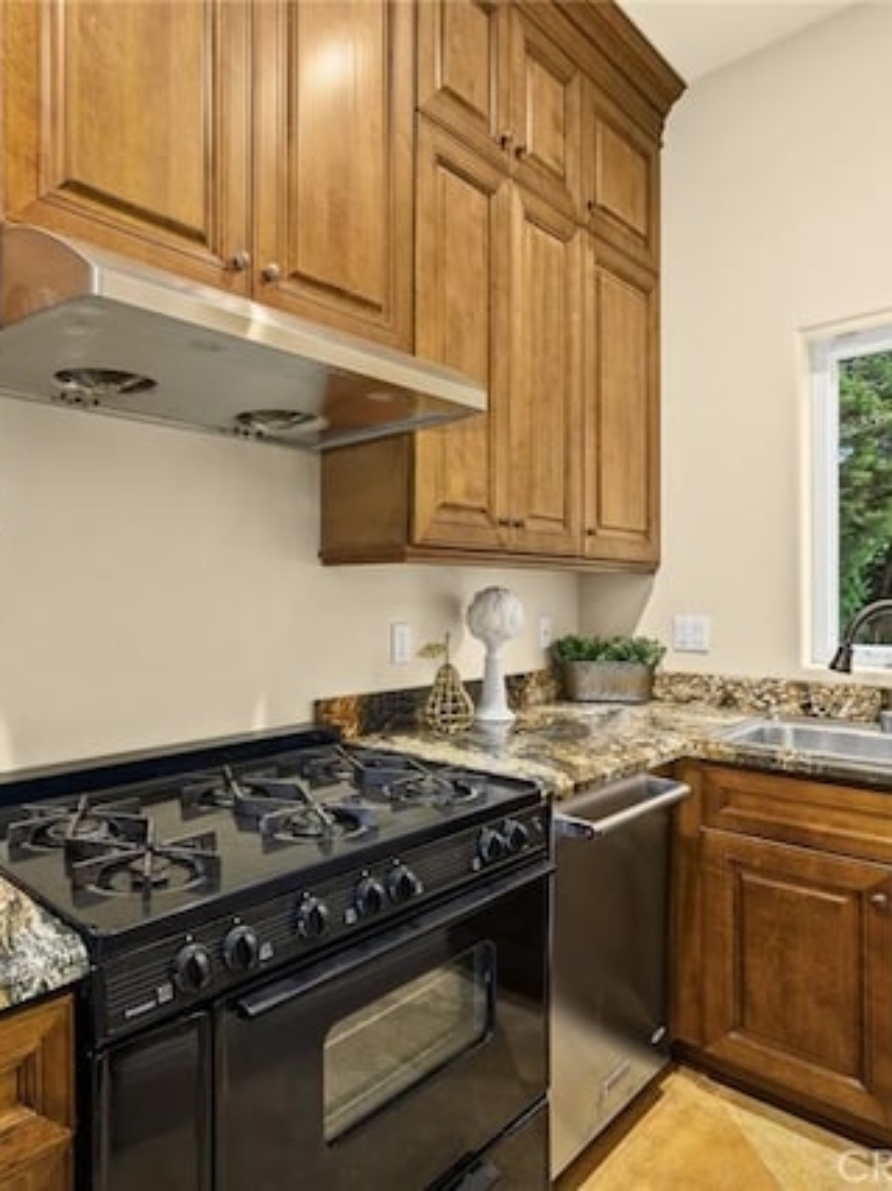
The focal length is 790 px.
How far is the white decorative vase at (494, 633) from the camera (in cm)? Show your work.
Endpoints: (494, 584), (494, 728)
Real size ~ 40.0 cm
Apparent size = 728 - 584 = 144 px
Distance = focal length * real size / apparent size = 790 * 40.0 / 144 = 219.4 cm
